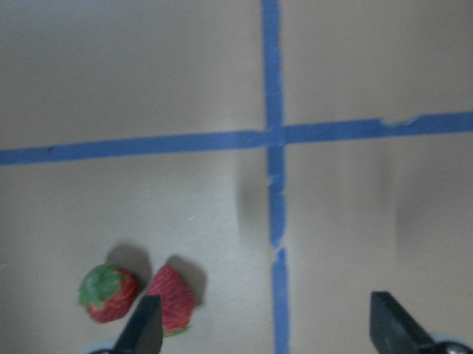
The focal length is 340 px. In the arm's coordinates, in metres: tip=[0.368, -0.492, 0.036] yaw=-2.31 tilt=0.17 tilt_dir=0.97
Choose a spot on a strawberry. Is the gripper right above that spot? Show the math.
Strawberry: pixel (109, 287)
Going straight down, the gripper lands at: (270, 268)
Offset right in the picture ~ -0.088 m
Offset up in the picture ~ -0.006 m
Picture right, in the arm's axes = (cos(yaw), sin(yaw)) = (cos(-2.31), sin(-2.31)) = (-0.674, -0.739)
Picture up, in the arm's axes = (-sin(yaw), cos(yaw)) = (0.739, -0.674)
Move = offset right * picture right + offset up * picture up = -0.088 * (-0.674, -0.739) + (-0.006) * (0.739, -0.674) = (0.055, 0.069) m
New position = tip + move = (0.368, -0.492) + (0.055, 0.069) = (0.423, -0.423) m
Distance to move = sqrt(0.055**2 + 0.069**2) = 0.088 m
Lined up (within 0.02 m)? 0.088 >= 0.02, so no
